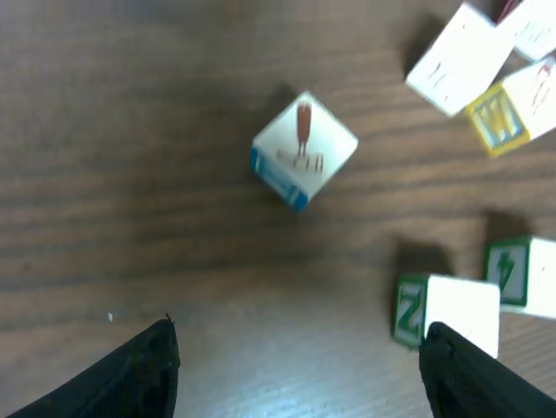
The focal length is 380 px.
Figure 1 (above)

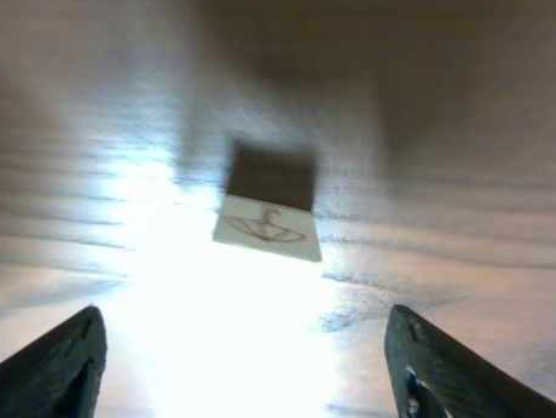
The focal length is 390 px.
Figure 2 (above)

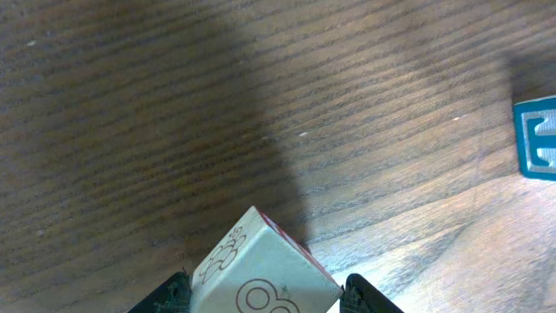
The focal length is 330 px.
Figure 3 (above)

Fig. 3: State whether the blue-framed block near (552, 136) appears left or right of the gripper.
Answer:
right
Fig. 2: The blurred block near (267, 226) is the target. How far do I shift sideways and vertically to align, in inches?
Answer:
0.4 right, 0.4 up
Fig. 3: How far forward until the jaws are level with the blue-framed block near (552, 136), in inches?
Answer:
1.5
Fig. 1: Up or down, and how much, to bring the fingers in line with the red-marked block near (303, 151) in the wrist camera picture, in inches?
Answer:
1.1 up
